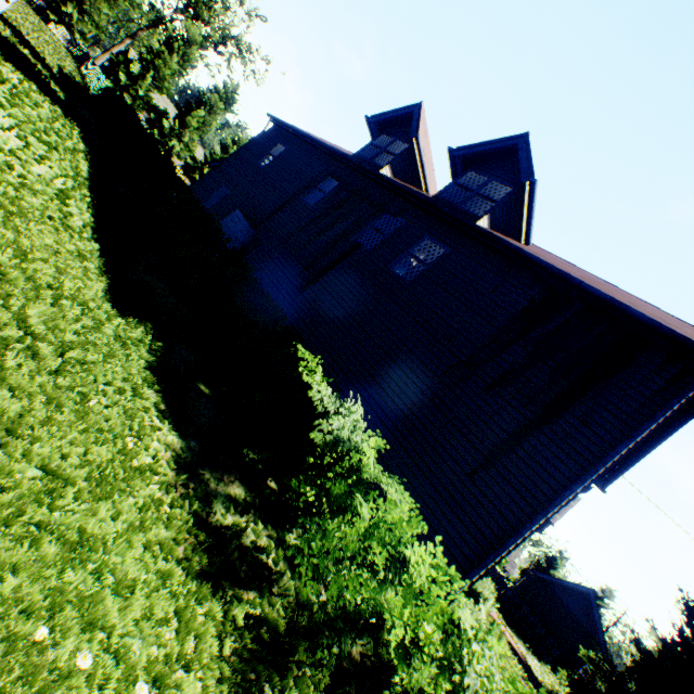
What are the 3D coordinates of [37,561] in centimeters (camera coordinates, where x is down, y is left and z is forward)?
(104, 150, 169)

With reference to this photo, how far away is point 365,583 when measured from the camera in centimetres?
309

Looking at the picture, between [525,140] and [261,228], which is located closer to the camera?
[525,140]

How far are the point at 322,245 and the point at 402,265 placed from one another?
4.52 metres

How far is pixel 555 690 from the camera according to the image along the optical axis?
21.2 m

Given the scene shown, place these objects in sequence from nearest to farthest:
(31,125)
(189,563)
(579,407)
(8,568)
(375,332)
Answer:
(8,568), (189,563), (31,125), (579,407), (375,332)

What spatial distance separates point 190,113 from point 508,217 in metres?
40.8

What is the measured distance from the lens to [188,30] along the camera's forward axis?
112ft

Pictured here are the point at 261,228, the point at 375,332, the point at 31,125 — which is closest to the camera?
the point at 31,125

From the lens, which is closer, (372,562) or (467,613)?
(372,562)

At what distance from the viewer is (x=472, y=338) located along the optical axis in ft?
27.3

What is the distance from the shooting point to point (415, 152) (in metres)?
13.2

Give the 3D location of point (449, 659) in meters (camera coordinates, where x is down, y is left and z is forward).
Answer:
(2.43, -0.80, 2.70)

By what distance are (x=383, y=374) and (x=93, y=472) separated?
6.87 m

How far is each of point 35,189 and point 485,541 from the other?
834 centimetres

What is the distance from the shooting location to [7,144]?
4324 millimetres

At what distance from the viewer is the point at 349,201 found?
12.8 meters

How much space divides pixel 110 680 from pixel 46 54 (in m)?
22.1

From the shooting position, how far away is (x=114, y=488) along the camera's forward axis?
238 cm

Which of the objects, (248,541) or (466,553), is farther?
(466,553)

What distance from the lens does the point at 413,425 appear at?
25.6ft

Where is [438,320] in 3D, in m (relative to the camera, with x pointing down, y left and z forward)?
(-0.68, -2.35, 8.91)

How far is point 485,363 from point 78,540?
760 centimetres
